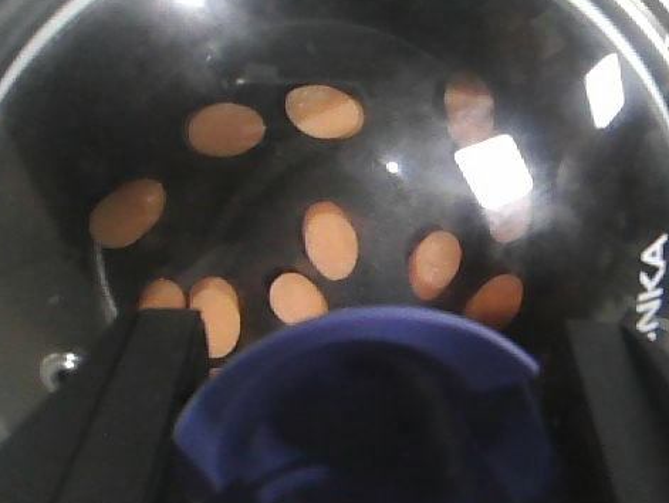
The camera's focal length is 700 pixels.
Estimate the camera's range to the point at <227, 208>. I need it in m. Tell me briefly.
The point at <227, 208> appears at a camera distance of 0.228 m.

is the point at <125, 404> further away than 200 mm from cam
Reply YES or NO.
NO

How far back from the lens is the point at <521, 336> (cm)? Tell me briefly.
The range from the camera to the point at <521, 336> is 22.9 cm.

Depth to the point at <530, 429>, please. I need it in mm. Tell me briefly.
The point at <530, 429> has a depth from the camera of 101 mm.

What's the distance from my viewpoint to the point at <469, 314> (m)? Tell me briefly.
The distance between the lens and the point at <469, 314> is 0.235 m.

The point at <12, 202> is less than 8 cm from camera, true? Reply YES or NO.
NO

